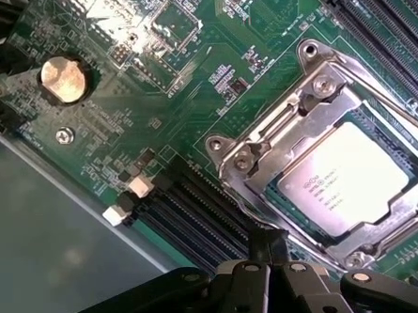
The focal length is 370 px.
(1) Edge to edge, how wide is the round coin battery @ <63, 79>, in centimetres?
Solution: 2.0
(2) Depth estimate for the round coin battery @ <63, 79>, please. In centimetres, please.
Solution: 15.6
